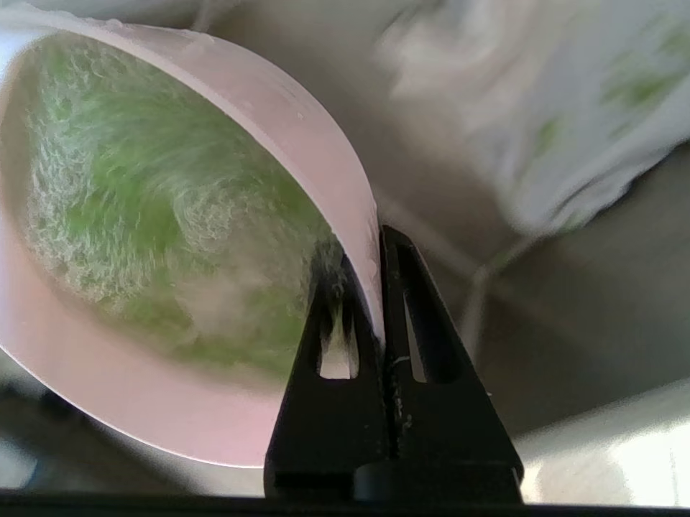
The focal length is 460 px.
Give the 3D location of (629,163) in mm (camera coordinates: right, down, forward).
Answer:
(213, -71, 355)

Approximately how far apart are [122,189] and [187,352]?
7.1 cm

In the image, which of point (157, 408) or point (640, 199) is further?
point (640, 199)

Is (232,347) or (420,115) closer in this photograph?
(232,347)

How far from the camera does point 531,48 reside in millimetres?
349

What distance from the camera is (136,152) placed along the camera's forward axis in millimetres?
153

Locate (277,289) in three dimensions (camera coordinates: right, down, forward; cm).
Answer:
(-2.6, 1.2, 17.3)

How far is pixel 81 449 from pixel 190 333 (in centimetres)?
41.0

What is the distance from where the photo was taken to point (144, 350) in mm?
189

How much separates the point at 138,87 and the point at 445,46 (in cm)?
29.1

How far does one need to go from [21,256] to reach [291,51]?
345mm

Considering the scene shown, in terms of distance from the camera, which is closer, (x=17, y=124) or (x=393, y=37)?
(x=17, y=124)

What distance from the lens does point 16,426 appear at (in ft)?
1.518

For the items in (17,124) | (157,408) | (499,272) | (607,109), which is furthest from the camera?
(499,272)

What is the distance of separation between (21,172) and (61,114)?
28 millimetres

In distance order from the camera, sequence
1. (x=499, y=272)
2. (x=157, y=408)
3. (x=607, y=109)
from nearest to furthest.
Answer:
(x=157, y=408)
(x=607, y=109)
(x=499, y=272)

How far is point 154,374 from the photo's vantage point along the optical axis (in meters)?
0.187

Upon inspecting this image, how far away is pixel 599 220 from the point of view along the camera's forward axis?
0.385 metres

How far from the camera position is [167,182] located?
0.161 m

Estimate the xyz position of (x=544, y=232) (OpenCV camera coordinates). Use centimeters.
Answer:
(17.8, -2.4, 42.4)

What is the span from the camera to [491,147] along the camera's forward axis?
0.404 metres

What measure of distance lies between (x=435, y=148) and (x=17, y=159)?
34.9 centimetres

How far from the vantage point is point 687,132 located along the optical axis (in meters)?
0.330
